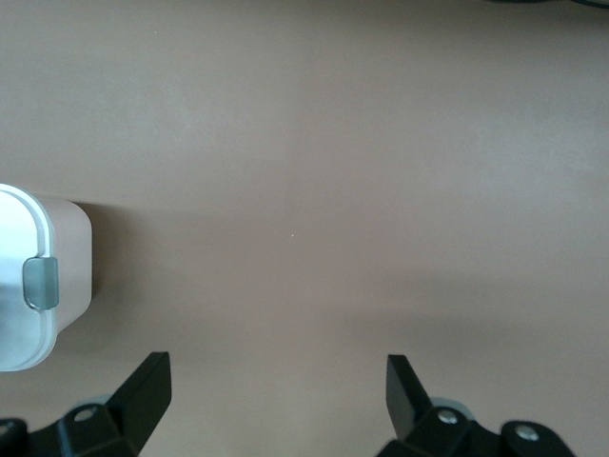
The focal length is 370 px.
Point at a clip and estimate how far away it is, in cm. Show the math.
Position in the image: (40, 285)
Endpoints: (39, 257), (41, 310)
Apparent span = sqrt((41 - 39)**2 + (310 - 257)**2) = 53 px
Real span ~ 6.8 cm
Distance from the camera = focal length * real span / apparent span = 370 * 6.8 / 53 = 47.5 cm
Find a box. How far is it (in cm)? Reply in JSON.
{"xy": [72, 257], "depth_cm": 52.8}
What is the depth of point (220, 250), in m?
0.60
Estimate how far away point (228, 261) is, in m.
0.60
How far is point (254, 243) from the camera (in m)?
0.60
